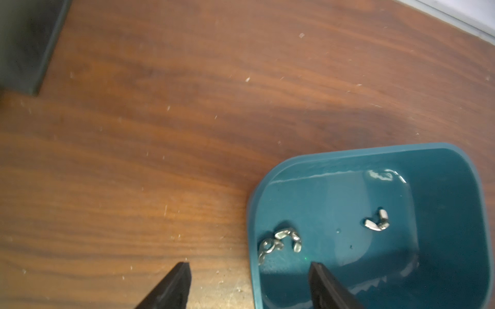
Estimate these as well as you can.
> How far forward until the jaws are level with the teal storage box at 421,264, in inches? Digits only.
3.3
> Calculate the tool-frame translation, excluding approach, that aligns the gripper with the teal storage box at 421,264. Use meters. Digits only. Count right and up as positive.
0.226, -0.117
